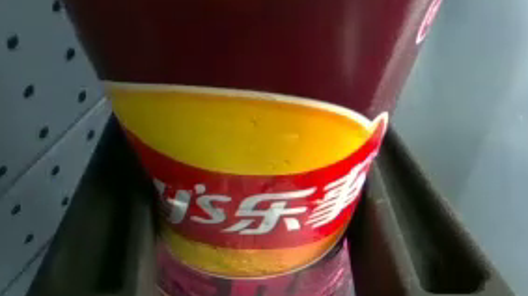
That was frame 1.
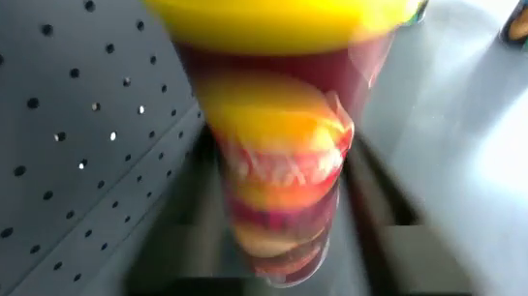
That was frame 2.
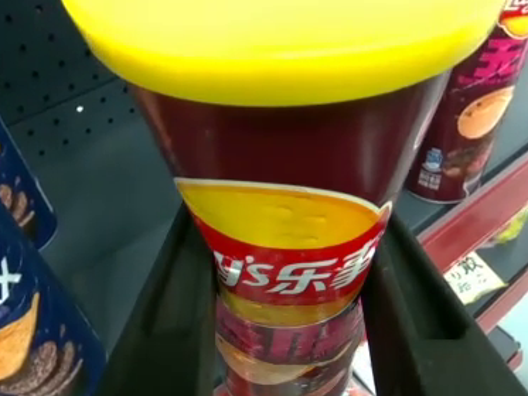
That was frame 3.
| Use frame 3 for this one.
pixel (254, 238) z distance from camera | 8 cm. |
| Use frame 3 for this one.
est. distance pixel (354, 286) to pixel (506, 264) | 84 cm. |
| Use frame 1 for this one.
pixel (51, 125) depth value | 26 cm. |
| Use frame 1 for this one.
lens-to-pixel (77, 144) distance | 28 cm. |
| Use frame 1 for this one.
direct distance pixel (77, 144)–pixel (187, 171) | 22 cm. |
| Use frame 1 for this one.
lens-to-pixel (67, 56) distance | 25 cm. |
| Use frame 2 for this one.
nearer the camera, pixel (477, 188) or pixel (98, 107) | Pixel (98, 107). |
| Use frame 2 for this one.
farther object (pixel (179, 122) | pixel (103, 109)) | Pixel (179, 122). |
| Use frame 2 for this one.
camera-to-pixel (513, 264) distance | 21 cm. |
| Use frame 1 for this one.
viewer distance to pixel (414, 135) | 33 cm. |
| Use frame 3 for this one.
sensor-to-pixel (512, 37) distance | 28 cm. |
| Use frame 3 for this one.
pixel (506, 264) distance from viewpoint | 82 cm. |
